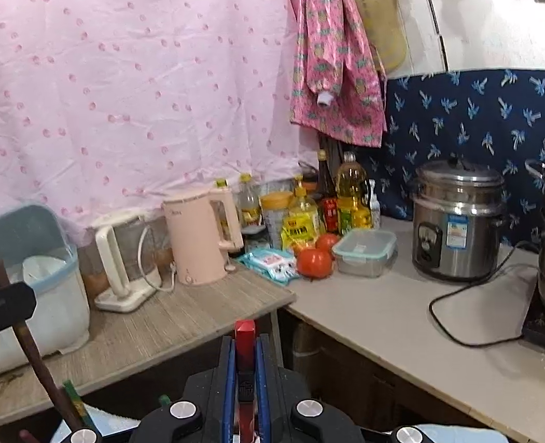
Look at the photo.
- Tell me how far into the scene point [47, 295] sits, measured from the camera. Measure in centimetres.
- Around 49.3 centimetres.
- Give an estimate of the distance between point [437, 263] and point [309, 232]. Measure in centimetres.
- Around 37.5 centimetres.
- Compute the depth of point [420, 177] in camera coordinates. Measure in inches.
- Around 28.4 inches.
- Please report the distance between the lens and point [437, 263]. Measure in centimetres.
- Around 69.3 centimetres.
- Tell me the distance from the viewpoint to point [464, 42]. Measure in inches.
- Around 31.0 inches.
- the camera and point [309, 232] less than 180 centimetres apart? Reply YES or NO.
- YES.
